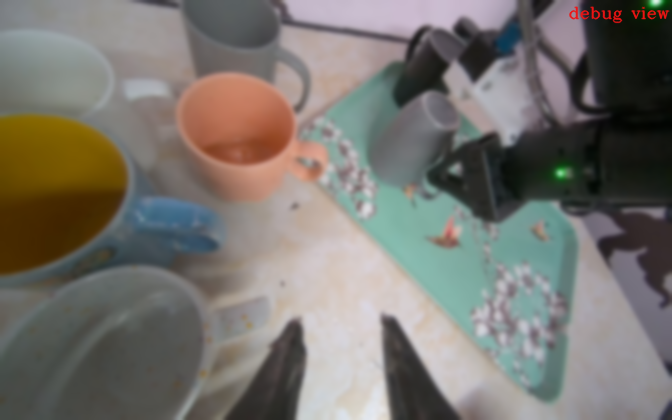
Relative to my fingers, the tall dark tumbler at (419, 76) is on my right.
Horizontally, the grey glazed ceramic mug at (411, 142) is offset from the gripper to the right.
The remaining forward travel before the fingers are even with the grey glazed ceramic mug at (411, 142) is 20.6 cm.
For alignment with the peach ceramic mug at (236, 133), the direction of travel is left.
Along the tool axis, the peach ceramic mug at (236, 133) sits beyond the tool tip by 20.4 cm.
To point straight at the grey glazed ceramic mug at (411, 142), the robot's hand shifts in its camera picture up.
